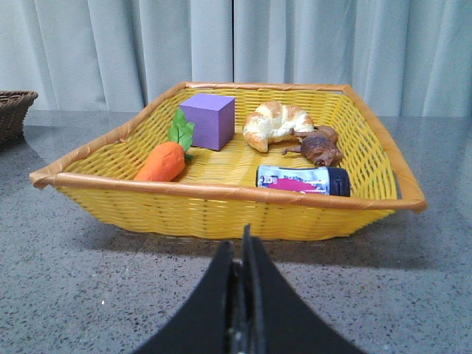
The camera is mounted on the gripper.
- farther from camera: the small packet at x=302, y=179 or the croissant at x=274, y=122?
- The croissant is further.
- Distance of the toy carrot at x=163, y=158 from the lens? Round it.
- Depth: 40 cm.
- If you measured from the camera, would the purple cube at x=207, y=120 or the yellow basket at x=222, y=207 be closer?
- The yellow basket, I think.
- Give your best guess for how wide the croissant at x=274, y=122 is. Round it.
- About 6 cm, judging by the image.
